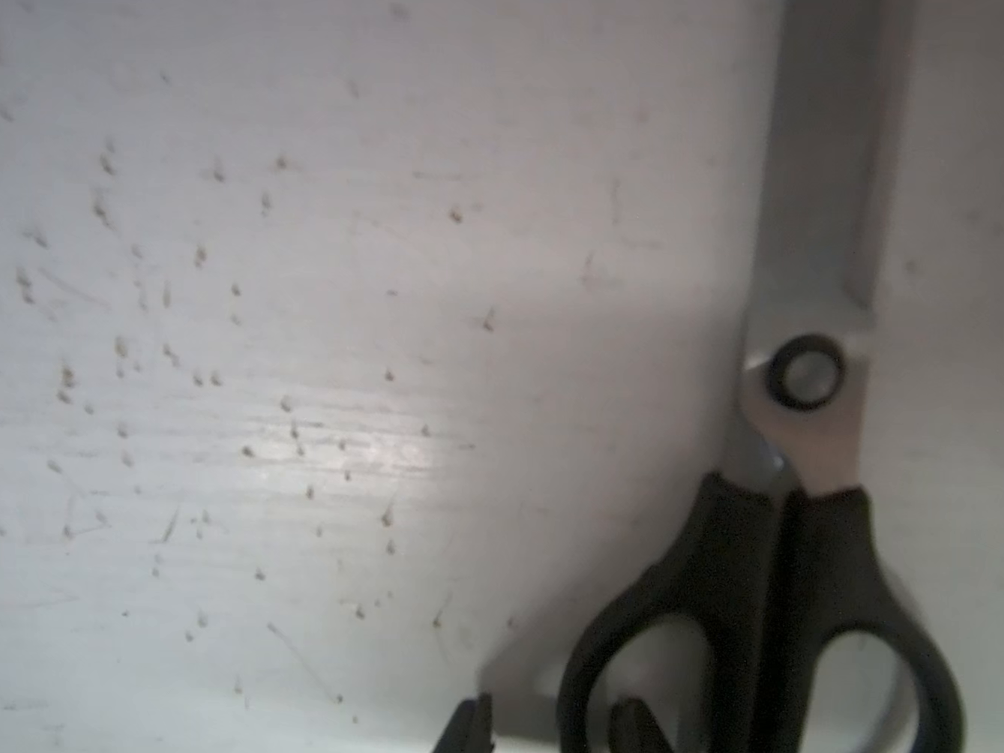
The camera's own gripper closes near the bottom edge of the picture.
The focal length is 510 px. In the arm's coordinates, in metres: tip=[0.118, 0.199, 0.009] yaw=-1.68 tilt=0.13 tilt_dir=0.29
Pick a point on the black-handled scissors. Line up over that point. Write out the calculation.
Black-handled scissors: pixel (804, 457)
Spot straight below the gripper: (544, 717)
Offset right in the picture ~ 0.040 m
Offset up in the picture ~ 0.051 m
Picture right, in the arm's axes = (cos(yaw), sin(yaw)) = (cos(-1.68), sin(-1.68)) = (-0.109, -0.994)
Picture up, in the arm's axes = (-sin(yaw), cos(yaw)) = (0.994, -0.109)
Move = offset right * picture right + offset up * picture up = 0.040 * (-0.109, -0.994) + 0.051 * (0.994, -0.109) = (0.046, -0.045) m
Target = tip + move = (0.118, 0.199) + (0.046, -0.045) = (0.164, 0.154) m
Distance to move = sqrt(0.046**2 + (-0.045)**2) = 0.064 m
Lined up before moving (within 0.02 m)? 0.064 >= 0.02, so no
